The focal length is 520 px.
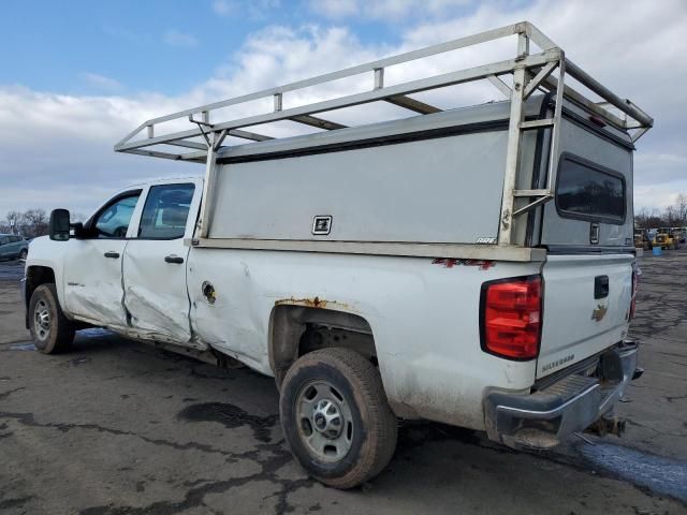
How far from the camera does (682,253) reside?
4441cm

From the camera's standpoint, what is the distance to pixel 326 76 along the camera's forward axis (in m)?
3.52

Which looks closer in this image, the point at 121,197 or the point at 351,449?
the point at 351,449

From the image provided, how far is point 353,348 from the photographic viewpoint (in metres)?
3.53

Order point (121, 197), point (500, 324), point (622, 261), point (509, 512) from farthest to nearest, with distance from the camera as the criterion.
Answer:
1. point (121, 197)
2. point (622, 261)
3. point (509, 512)
4. point (500, 324)

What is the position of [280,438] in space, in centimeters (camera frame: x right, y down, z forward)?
(-48, 138, 399)

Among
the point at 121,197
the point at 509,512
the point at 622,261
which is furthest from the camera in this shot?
the point at 121,197

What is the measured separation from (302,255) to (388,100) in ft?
3.73

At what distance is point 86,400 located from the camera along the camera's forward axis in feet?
15.5

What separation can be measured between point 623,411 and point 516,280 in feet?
9.98

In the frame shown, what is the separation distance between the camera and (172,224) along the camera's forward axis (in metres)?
4.71

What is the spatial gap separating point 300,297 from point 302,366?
1.44 feet

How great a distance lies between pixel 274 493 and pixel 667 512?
90.8 inches

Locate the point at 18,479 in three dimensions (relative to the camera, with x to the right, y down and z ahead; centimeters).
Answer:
(-204, 139, 328)

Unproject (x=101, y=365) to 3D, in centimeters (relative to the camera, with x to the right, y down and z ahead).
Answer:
(-276, 123, 595)

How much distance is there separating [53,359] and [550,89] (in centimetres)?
600

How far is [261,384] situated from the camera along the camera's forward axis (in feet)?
17.4

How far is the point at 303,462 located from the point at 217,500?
1.86 feet

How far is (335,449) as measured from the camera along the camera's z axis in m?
3.25

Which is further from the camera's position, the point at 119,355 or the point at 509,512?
the point at 119,355

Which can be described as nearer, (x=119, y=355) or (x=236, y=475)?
(x=236, y=475)

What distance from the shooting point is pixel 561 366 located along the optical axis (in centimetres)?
292

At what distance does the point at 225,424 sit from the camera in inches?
167
